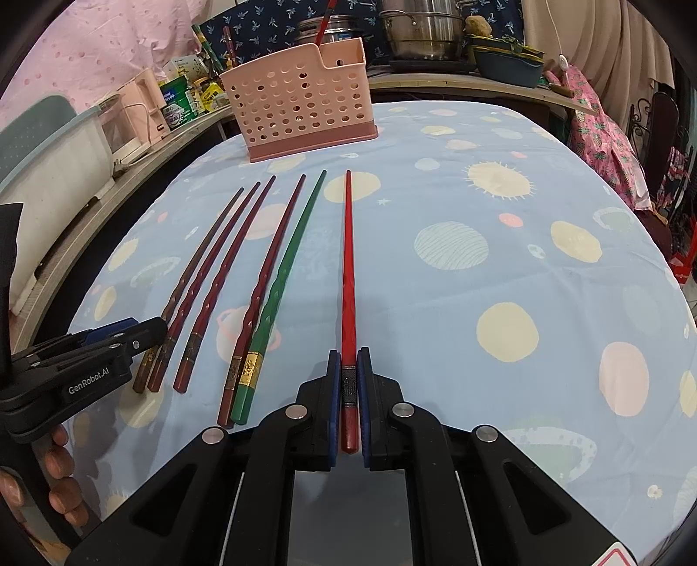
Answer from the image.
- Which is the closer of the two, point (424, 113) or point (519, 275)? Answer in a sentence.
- Out of point (424, 113) and point (519, 275), closest to the camera is point (519, 275).
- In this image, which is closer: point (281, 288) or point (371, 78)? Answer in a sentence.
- In the depth comparison of point (281, 288) and point (371, 78), the closer one is point (281, 288).
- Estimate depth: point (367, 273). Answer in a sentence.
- Along the camera's viewing axis, point (367, 273) is 16.2 cm out.
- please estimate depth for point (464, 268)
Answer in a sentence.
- Seen from the camera, point (464, 268) lies at a depth of 15.0 cm.
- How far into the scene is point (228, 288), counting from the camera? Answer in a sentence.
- In this image, the depth of point (228, 288) is roughly 17.8 cm.
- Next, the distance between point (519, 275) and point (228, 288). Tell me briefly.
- Straight-line distance, point (519, 275) to point (228, 288): 19.1 cm.
